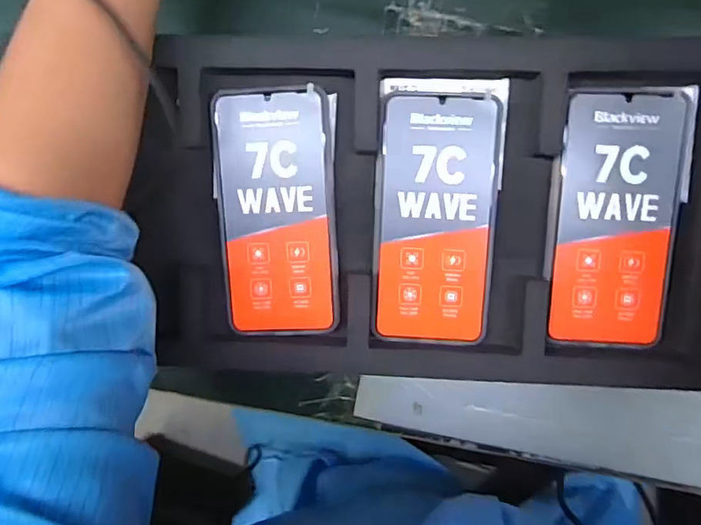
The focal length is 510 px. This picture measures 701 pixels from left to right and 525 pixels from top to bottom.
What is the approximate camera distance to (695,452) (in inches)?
15.76

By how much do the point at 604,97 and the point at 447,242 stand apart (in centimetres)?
13.2

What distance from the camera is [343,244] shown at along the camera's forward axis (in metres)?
0.354

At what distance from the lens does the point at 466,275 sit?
0.342 meters

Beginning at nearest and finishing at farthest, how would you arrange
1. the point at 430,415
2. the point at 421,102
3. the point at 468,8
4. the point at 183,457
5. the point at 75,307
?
the point at 75,307
the point at 421,102
the point at 468,8
the point at 430,415
the point at 183,457

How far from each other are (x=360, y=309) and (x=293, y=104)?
14.2 centimetres

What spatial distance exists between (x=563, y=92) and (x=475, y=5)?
10.8cm

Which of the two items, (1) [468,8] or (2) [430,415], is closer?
(1) [468,8]

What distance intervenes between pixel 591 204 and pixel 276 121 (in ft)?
0.694

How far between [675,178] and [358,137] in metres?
0.203

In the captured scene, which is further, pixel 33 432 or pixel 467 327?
pixel 467 327

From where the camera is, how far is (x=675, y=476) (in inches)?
15.36

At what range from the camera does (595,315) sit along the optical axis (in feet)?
1.116

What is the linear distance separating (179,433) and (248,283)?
981 mm

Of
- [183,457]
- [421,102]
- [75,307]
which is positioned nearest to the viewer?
[75,307]

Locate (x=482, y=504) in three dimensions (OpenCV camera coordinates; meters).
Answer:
(0.084, 0.154, 0.325)

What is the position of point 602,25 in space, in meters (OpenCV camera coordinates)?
(0.179, -0.168, 0.362)

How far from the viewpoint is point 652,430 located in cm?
42.5

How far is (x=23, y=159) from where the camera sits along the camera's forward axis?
0.239 metres

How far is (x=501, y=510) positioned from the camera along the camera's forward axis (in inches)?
12.61

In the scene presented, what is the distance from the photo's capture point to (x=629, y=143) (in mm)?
323

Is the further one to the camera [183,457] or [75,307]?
[183,457]

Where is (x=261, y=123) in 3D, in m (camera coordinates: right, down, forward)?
(-0.059, -0.092, 0.337)
